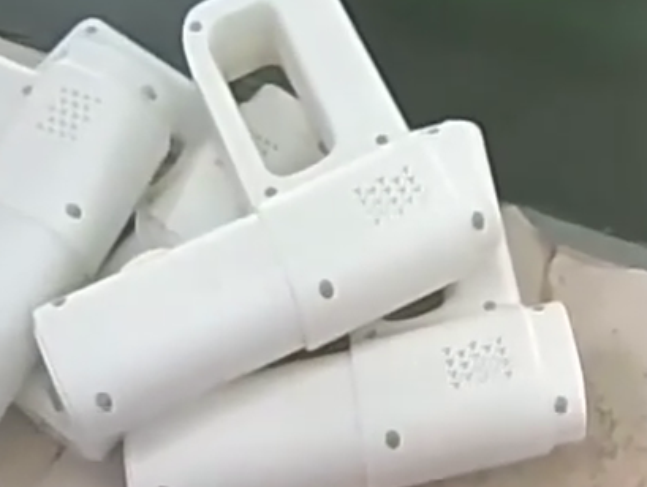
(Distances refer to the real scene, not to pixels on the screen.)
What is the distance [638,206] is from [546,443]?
46.4cm

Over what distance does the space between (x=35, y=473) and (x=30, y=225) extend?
134 millimetres

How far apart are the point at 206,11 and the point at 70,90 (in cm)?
7.8

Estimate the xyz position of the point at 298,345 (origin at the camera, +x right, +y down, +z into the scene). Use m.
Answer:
(-0.011, 0.046, 0.475)

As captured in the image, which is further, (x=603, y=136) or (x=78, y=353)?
(x=603, y=136)

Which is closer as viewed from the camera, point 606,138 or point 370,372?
point 370,372

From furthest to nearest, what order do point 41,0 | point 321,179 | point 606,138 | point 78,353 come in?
point 606,138
point 41,0
point 321,179
point 78,353

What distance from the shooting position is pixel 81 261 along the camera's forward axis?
0.50 meters

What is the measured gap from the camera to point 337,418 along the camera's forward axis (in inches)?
18.15

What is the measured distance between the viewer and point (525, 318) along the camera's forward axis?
483mm

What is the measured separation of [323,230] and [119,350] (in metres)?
0.10

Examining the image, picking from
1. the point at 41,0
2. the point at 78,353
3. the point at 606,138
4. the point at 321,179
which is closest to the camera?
the point at 78,353

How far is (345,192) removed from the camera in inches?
18.54

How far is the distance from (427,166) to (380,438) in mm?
124

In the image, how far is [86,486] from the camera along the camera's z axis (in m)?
0.51

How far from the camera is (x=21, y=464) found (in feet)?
1.74

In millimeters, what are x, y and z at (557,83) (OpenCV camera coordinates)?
(194, -133, 874)

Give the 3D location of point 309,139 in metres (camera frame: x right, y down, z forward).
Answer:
(-0.007, -0.054, 0.556)

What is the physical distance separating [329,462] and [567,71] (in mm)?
509

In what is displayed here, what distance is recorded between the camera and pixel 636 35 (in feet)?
2.83

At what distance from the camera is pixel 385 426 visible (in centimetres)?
46.1

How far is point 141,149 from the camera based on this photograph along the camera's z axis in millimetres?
526
